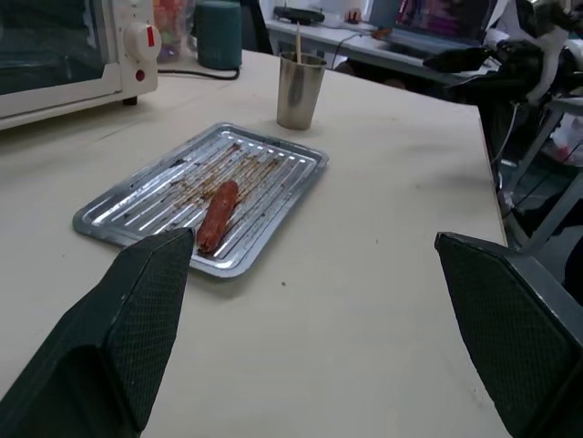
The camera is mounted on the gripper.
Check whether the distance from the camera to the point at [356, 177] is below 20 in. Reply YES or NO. YES
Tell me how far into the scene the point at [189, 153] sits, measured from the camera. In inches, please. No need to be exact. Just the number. 15
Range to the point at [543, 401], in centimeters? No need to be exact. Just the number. 6
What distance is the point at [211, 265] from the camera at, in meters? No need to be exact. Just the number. 0.25
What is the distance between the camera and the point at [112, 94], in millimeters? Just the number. 400
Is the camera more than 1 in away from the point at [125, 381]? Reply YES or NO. YES
